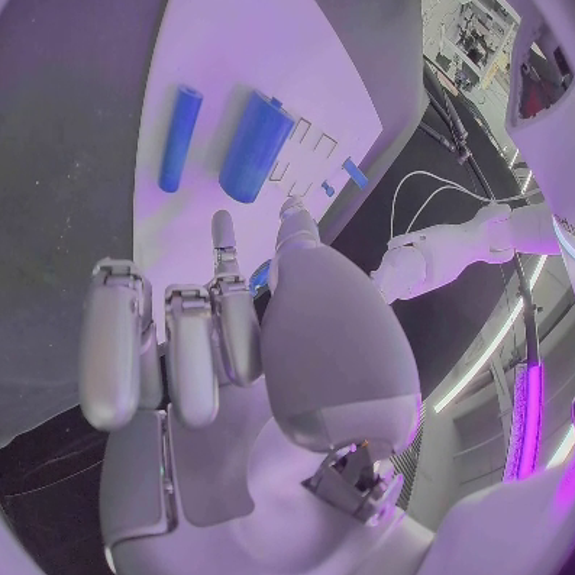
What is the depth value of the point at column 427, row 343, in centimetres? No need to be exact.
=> 97 cm.
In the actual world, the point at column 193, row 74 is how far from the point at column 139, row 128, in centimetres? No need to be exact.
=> 4 cm.
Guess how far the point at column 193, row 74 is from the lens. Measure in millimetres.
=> 69 mm.
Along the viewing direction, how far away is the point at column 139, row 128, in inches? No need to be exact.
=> 3 in.
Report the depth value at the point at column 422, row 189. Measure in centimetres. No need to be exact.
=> 63 cm.
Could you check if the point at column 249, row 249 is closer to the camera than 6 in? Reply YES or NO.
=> NO.
